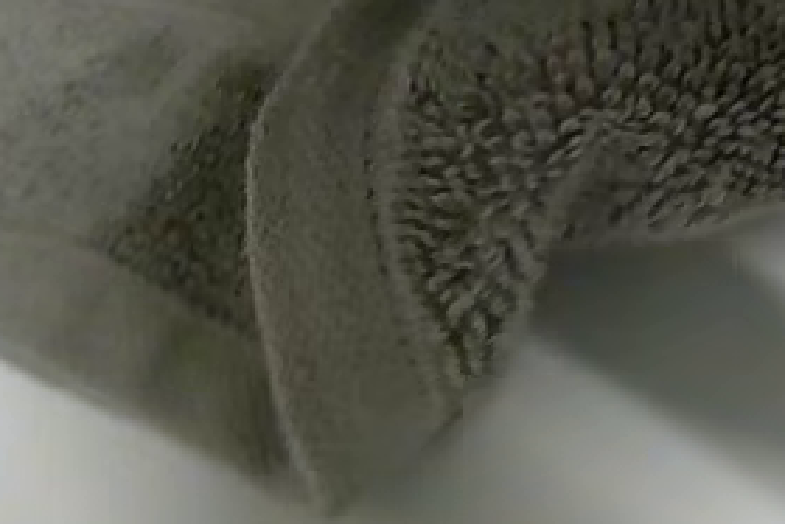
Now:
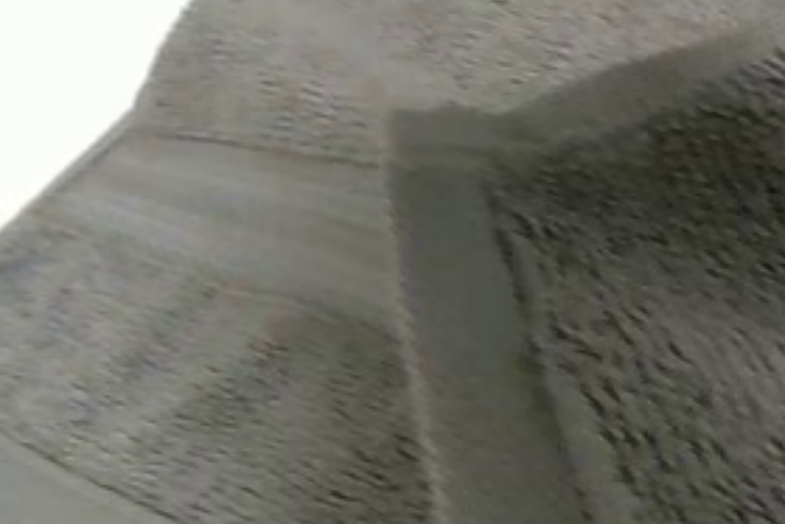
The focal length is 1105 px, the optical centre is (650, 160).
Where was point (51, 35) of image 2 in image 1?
out of view
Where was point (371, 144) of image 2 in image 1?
out of view
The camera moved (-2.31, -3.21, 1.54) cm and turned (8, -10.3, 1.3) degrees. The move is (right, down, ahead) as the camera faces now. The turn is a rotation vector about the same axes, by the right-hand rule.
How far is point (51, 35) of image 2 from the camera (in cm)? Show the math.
In image 1: out of view, so can't triangulate
Depth by eye ≈ 39.5 cm
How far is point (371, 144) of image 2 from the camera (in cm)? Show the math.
In image 1: out of view, so can't triangulate
Depth by eye ≈ 26.2 cm
